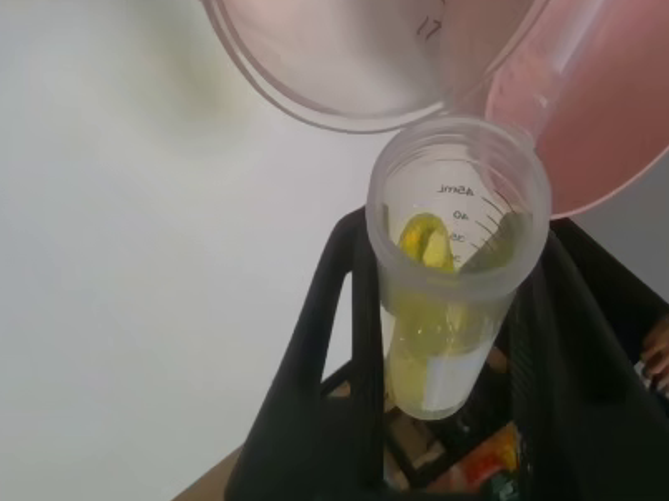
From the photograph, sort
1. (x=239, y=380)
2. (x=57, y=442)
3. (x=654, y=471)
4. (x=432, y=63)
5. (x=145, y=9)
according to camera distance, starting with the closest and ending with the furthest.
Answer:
(x=654, y=471), (x=145, y=9), (x=432, y=63), (x=57, y=442), (x=239, y=380)

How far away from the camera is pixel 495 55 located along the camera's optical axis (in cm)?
17.0

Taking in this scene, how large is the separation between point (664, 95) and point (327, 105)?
166mm

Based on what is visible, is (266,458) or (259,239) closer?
(266,458)

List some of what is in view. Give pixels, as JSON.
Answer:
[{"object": "yellow tube", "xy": [449, 264]}]

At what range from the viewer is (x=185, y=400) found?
1.079ft

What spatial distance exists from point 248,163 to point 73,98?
0.231ft

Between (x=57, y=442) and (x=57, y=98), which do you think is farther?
(x=57, y=442)

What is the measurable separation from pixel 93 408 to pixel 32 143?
15.9 centimetres

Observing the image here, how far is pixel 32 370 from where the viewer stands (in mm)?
260

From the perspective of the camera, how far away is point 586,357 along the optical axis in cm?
8.0

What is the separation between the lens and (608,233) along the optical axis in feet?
2.259

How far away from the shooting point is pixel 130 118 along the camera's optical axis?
0.665 feet

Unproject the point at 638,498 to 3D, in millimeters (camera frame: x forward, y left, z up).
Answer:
(60, -36, -30)

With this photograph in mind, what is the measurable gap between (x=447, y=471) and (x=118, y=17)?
80.3 cm

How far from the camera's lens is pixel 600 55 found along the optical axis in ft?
0.851

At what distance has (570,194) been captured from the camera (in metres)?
0.249

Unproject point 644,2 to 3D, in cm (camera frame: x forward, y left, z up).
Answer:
(23.9, -14.7, 11.8)
